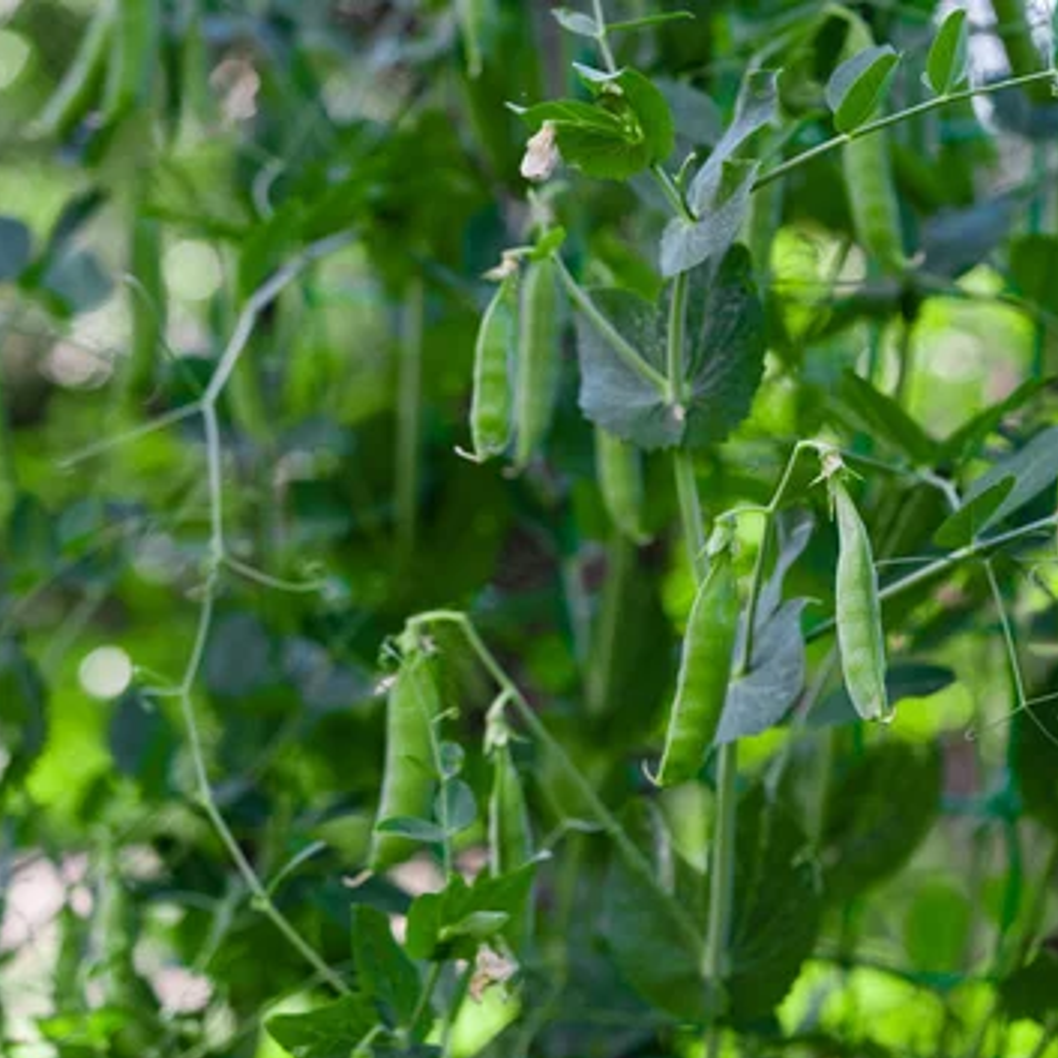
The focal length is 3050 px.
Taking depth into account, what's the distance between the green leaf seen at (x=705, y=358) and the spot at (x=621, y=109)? 0.097 m.
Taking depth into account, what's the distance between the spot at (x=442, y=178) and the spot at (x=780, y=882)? 0.366 m.
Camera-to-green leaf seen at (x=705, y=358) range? 0.925 m.
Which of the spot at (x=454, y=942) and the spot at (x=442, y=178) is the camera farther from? The spot at (x=442, y=178).
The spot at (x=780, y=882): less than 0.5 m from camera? Nope.
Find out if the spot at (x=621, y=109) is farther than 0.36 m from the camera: Yep.
